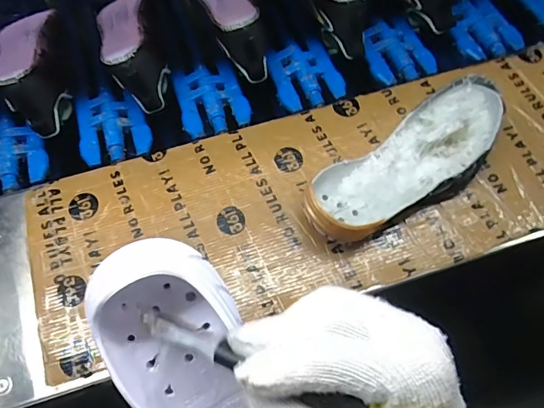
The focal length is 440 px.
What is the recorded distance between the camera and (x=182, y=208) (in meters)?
0.505

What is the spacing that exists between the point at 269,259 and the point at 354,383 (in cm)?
28.1

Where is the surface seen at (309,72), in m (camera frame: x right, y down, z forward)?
(0.053, -0.188, 0.633)

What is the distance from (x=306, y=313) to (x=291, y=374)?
38mm

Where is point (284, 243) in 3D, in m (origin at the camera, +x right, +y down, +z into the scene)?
(0.014, 0.043, 0.492)

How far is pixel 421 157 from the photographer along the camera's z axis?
1.657 feet

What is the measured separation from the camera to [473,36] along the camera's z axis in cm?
68.2

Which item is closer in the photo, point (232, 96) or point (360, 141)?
point (360, 141)

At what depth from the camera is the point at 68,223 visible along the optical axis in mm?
494

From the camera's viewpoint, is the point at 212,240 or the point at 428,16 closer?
the point at 212,240

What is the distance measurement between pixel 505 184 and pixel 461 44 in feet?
0.863

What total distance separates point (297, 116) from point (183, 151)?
149 millimetres

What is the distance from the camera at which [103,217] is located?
0.498 metres

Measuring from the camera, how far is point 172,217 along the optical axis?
0.499 meters

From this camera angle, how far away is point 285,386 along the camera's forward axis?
21.0 cm

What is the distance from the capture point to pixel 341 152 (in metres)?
0.542

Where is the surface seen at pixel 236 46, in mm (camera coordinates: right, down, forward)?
(-47, -205, 566)

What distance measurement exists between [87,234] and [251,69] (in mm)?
297

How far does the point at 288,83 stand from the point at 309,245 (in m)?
0.261

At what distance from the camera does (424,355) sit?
21.3 cm

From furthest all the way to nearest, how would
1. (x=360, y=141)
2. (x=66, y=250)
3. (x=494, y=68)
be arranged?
1. (x=494, y=68)
2. (x=360, y=141)
3. (x=66, y=250)

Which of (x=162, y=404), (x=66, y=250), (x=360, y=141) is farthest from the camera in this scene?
(x=360, y=141)
